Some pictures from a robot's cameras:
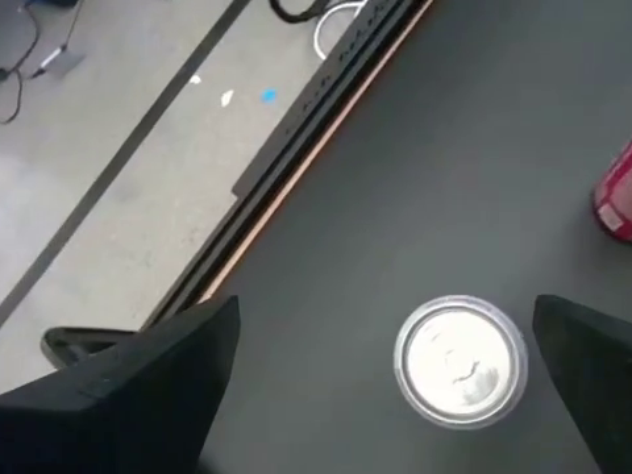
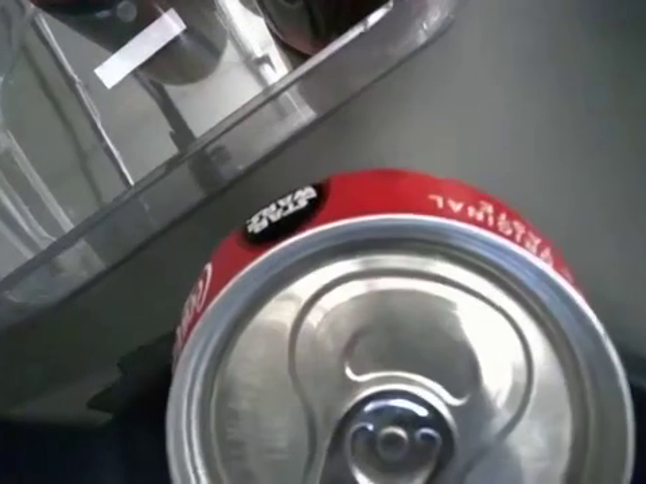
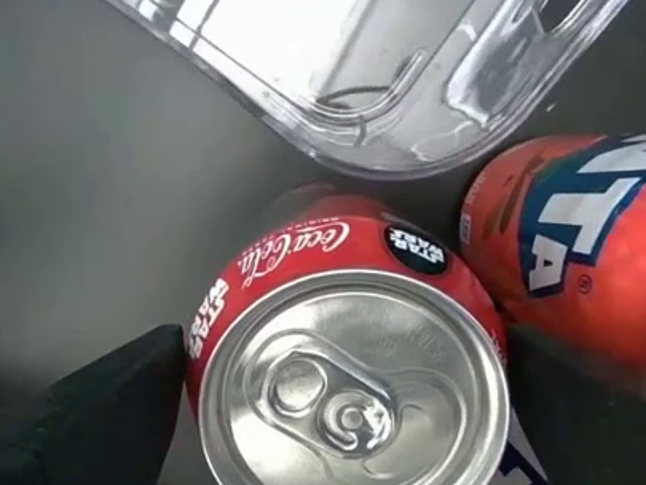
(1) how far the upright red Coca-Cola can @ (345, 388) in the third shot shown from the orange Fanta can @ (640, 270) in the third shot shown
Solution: ~0.057 m
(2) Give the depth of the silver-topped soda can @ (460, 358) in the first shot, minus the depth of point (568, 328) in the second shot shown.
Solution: 0.130 m
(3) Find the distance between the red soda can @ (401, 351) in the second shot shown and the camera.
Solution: ~0.064 m
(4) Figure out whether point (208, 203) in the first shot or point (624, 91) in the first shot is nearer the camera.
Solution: point (624, 91) in the first shot
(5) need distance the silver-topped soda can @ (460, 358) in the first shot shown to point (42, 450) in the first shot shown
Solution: ~0.174 m
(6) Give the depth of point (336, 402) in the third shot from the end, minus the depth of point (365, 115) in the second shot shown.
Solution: 0.165 m
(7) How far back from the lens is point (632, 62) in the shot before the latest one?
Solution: ~0.161 m
